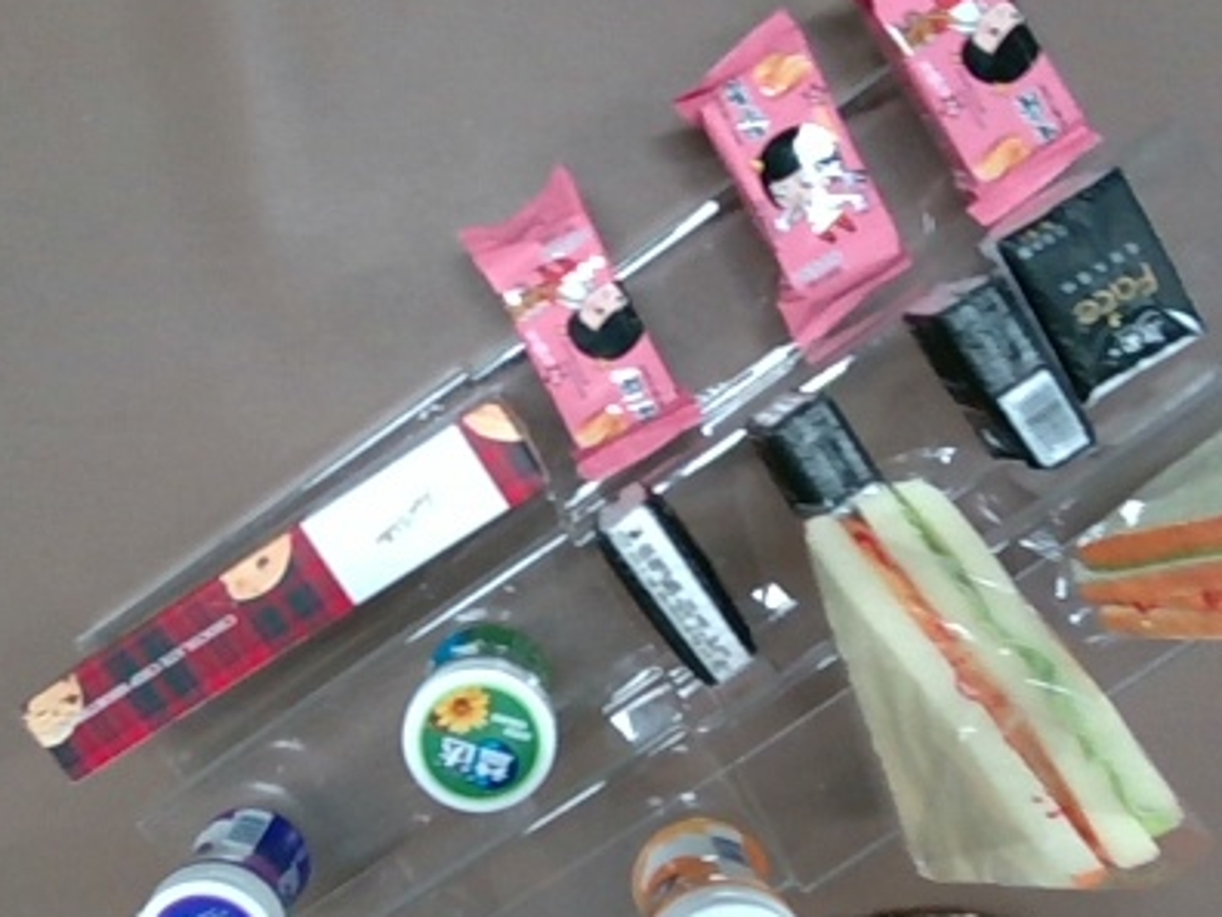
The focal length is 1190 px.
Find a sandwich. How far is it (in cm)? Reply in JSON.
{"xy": [1019, 779], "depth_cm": 35.4}
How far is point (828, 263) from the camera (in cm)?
49.5
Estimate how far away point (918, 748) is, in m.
0.397
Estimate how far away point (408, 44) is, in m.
0.544
